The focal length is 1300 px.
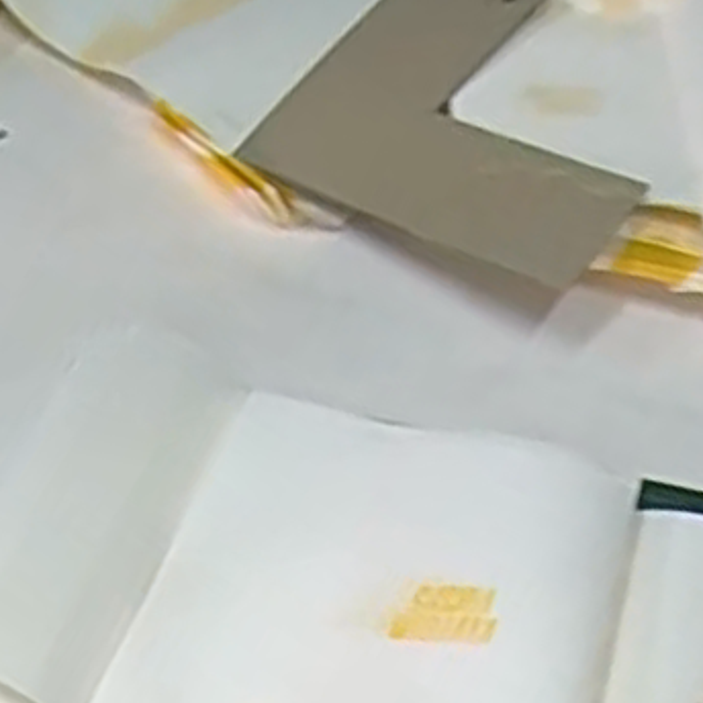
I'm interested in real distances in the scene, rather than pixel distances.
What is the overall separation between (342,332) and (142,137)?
18.4 cm

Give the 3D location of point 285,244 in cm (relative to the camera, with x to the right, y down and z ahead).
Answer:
(-3.4, -5.5, 67.1)

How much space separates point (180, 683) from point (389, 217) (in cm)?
30.0

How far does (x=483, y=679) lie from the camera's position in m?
0.452

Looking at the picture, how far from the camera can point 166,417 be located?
52.9cm

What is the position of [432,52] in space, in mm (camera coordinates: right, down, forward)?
(43, -160, 712)

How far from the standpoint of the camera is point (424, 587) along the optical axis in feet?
1.589

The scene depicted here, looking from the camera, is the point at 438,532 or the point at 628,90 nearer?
the point at 438,532

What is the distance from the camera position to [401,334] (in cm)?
63.1

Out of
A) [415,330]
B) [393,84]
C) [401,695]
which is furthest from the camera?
[393,84]

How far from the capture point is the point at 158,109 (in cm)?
73.1

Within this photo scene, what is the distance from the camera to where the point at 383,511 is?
51.4cm

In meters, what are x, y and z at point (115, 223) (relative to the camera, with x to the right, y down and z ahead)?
(-0.124, -0.067, 0.684)

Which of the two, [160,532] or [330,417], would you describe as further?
[330,417]

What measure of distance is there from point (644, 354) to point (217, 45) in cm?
31.7

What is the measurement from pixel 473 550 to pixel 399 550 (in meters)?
0.028

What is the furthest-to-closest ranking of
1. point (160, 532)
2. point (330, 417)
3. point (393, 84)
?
point (393, 84)
point (330, 417)
point (160, 532)

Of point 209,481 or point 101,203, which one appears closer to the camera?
point 209,481

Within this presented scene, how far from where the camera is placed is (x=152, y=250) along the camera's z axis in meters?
0.670

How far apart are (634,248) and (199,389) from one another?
224 mm

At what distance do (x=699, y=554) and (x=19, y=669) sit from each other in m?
0.268

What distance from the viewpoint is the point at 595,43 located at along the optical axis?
707 millimetres

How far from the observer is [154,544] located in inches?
19.59
